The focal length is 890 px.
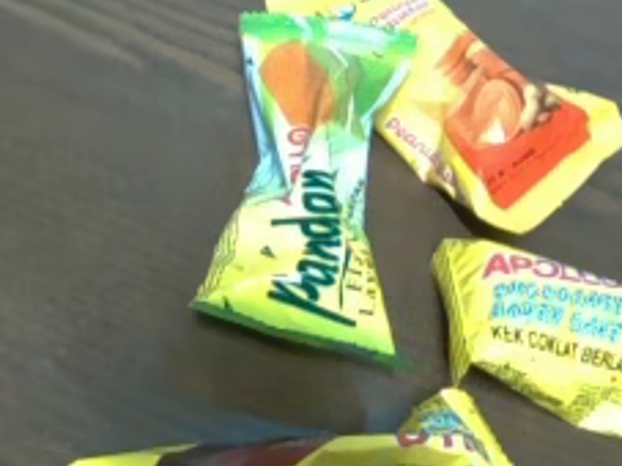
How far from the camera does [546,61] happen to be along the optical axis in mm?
376

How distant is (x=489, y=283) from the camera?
260mm

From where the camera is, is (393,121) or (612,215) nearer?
(393,121)

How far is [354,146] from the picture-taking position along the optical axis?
27.4 cm

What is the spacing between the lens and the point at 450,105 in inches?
11.85

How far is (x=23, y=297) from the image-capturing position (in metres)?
0.236

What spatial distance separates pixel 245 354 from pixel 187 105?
98 mm

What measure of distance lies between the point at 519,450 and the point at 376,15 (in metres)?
0.147

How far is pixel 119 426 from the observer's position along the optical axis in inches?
8.72

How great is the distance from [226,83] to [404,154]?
6.6cm

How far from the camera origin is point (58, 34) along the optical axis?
1.009ft

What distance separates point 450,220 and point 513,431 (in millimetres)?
74

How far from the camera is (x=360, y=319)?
244 millimetres

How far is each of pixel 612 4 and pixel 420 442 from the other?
0.915 ft

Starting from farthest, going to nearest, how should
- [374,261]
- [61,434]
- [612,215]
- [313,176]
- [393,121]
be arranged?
1. [612,215]
2. [393,121]
3. [374,261]
4. [313,176]
5. [61,434]

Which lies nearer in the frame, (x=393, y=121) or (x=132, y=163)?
(x=132, y=163)

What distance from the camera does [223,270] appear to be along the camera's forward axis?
0.243 metres

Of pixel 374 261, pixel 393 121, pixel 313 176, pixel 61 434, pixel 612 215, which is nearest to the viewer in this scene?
pixel 61 434

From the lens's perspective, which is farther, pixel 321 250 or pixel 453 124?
pixel 453 124

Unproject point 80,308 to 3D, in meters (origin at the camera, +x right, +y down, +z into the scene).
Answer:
(-0.064, 0.021, 0.240)

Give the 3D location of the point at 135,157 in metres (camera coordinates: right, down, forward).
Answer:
(-0.057, -0.024, 0.282)

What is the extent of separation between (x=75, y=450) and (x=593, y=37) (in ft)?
0.927

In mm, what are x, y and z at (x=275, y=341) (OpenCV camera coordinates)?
(-11, 30, 253)
